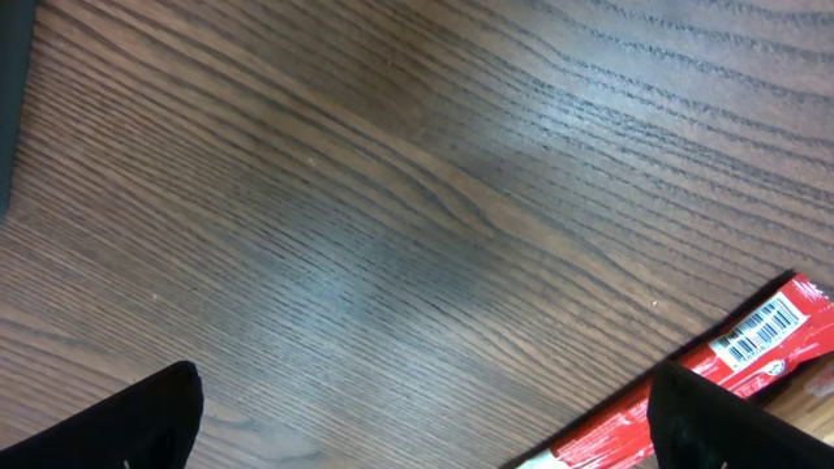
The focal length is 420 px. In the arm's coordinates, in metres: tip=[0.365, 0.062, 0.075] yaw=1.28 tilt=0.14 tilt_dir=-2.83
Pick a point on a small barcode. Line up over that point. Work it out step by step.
Small barcode: pixel (760, 332)
Going straight down, the gripper lands at: (432, 251)
Error right in the picture: about 0.131 m
Error up in the picture: about -0.026 m
Picture right, in the arm's axes = (cos(yaw), sin(yaw)) = (cos(1.28), sin(1.28)) = (0.287, 0.958)
Picture up, in the arm's axes = (-sin(yaw), cos(yaw)) = (-0.958, 0.287)
Move = error right * picture right + error up * picture up = 0.131 * (0.287, 0.958) + (-0.026) * (-0.958, 0.287) = (0.063, 0.118) m
Goal = tip + move = (0.365, 0.062) + (0.063, 0.118) = (0.428, 0.180) m
Distance to move = sqrt(0.063^2 + 0.118^2) = 0.134 m
Lined up before the move (within 0.02 m)? 0.134 >= 0.02, so no
